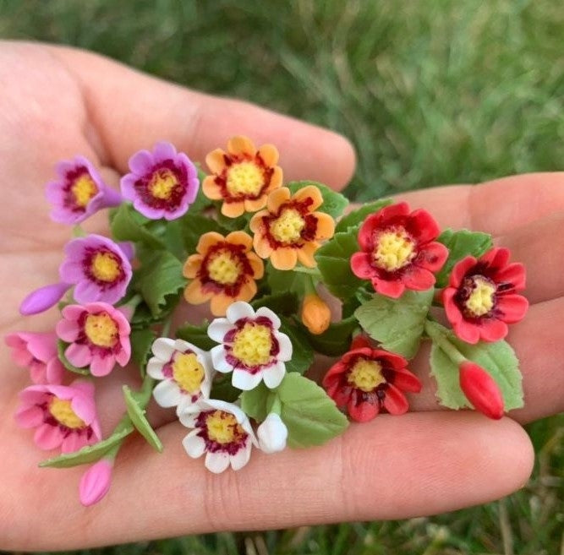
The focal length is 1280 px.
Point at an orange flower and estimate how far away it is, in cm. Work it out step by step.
Location: (222, 271)
Edges: (199, 303), (249, 235)
Span in pixels = √((249 − 199)² + (303 − 235)²) = 84 px
Physical span ≈ 1.4 cm
Distance = focal length × physical span / span in pixels = 1280 × 1.4 / 84 = 21.3 cm
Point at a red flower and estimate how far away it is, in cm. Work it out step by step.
Location: (399, 250)
Edges: (364, 279), (434, 220)
Span in pixels = √((434 − 364)² + (279 − 220)²) = 92 px
Physical span ≈ 1.4 cm
Distance = focal length × physical span / span in pixels = 1280 × 1.4 / 92 = 19.5 cm
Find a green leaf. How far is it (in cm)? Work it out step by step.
Location: (482, 357)
Edges: (430, 358), (521, 381)
Span in pixels = √((521 − 430)² + (381 − 358)²) = 94 px
Physical span ≈ 1.4 cm
Distance = focal length × physical span / span in pixels = 1280 × 1.4 / 94 = 19.1 cm
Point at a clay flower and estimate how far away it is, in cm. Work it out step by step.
Location: (370, 382)
Edges: (325, 377), (420, 387)
Span in pixels = √((420 − 325)² + (387 − 377)²) = 96 px
Physical span ≈ 1.5 cm
Distance = focal length × physical span / span in pixels = 1280 × 1.5 / 96 = 20.0 cm
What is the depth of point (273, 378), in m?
0.197
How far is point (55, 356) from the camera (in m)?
0.213
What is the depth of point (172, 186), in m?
0.211
